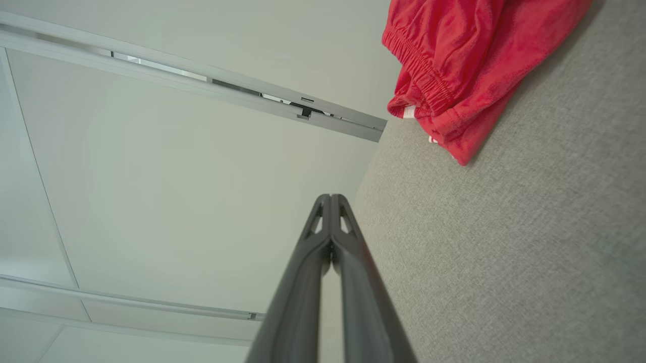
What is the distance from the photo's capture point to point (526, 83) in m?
0.140

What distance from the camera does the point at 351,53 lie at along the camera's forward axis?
375 millimetres

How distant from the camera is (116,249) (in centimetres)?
49.9

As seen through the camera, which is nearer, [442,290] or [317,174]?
[442,290]

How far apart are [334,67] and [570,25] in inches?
11.14

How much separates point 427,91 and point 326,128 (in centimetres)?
24.3

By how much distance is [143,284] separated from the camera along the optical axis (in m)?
0.574

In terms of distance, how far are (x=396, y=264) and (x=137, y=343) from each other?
0.966m

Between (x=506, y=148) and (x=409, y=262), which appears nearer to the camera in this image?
(x=506, y=148)

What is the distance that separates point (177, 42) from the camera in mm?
328

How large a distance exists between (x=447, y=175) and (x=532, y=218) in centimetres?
6.5

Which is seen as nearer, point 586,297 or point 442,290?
point 586,297

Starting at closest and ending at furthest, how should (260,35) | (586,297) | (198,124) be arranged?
(586,297) < (260,35) < (198,124)

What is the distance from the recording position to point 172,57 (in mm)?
334

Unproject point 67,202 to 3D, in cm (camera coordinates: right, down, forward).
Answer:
(-49.0, 4.7, 46.0)

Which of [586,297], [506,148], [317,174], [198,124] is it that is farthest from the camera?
[317,174]

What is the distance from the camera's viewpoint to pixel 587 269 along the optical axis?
104 millimetres

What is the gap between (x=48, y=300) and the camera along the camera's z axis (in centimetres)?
62.4

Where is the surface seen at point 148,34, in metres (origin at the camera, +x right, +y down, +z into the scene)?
(-0.230, -0.189, 0.320)

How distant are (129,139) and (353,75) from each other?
1.198 feet

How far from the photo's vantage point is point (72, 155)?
39.5 cm

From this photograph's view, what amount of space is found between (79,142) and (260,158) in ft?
0.938

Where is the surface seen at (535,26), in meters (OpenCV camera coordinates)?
(0.112, -0.080, 0.127)
